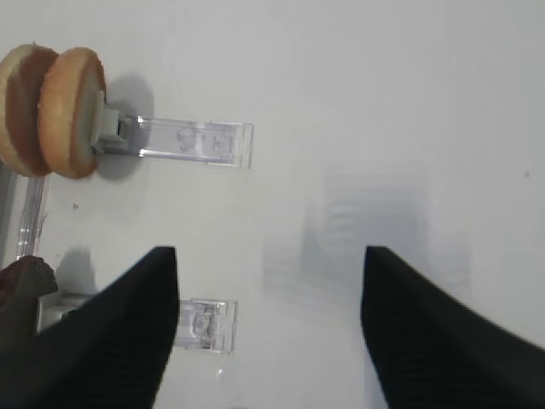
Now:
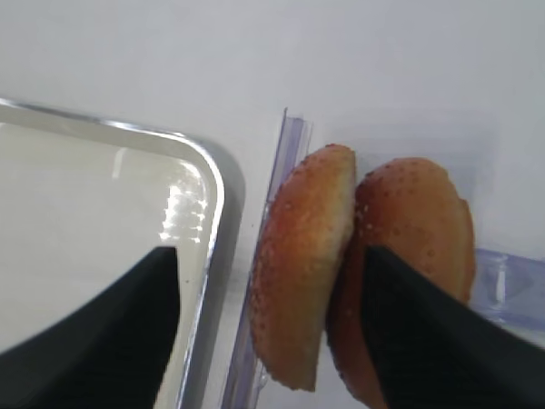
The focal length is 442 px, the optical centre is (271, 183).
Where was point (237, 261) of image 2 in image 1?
hidden
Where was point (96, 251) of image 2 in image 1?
out of view
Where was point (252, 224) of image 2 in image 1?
hidden
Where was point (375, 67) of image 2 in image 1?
[103, 23]
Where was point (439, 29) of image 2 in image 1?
out of view
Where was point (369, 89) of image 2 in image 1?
[100, 36]
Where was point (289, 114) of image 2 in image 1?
hidden
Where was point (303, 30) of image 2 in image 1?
[58, 5]
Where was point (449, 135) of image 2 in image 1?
[149, 58]
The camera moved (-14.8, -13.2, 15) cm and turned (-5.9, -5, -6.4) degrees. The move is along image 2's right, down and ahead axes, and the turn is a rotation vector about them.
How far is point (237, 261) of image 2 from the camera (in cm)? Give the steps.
Same point in image 1: hidden, so can't triangulate
Depth by eye ≈ 23.3 cm
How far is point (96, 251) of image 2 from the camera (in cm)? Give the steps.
Same point in image 1: out of view, so can't triangulate
Depth by eye ≈ 23.3 cm
